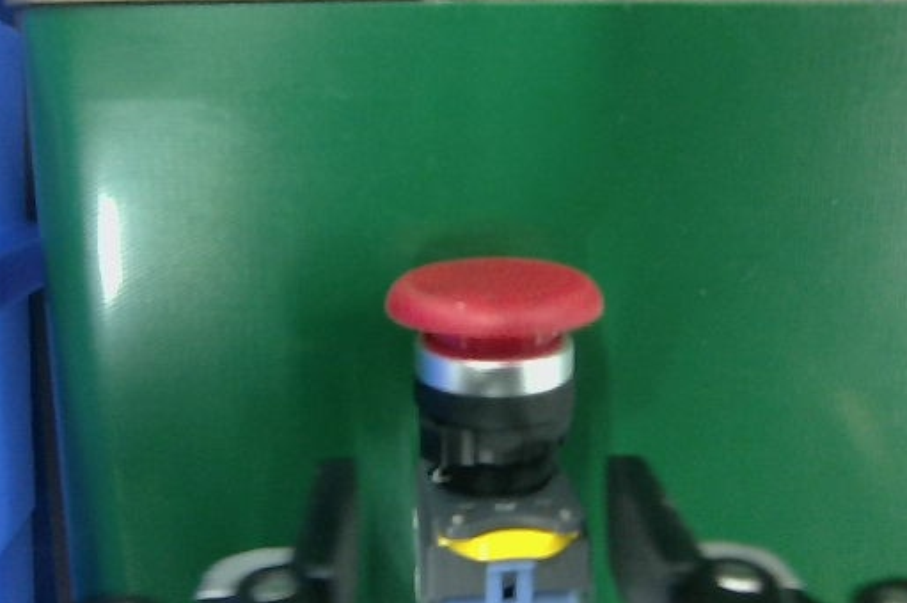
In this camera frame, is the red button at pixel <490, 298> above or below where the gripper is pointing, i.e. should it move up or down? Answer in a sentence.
In the wrist camera image, pointing straight at the red button at pixel <490, 298> requires the gripper to move up.
